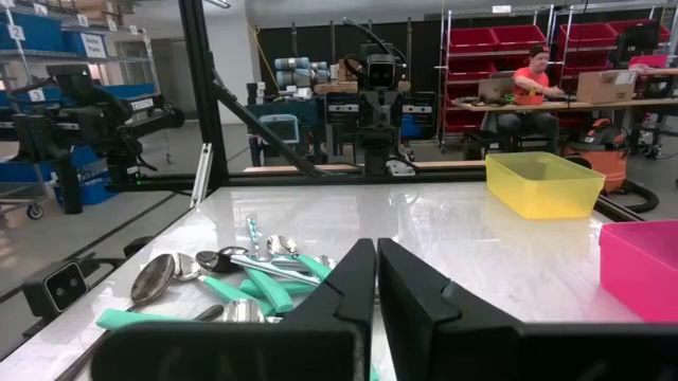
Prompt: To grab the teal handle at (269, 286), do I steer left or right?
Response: left

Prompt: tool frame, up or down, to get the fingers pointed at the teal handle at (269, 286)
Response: down

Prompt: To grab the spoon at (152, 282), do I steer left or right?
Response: left

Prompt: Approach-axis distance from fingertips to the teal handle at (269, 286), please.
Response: 21.2 cm

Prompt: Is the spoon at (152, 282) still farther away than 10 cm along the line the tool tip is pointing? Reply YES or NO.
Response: YES

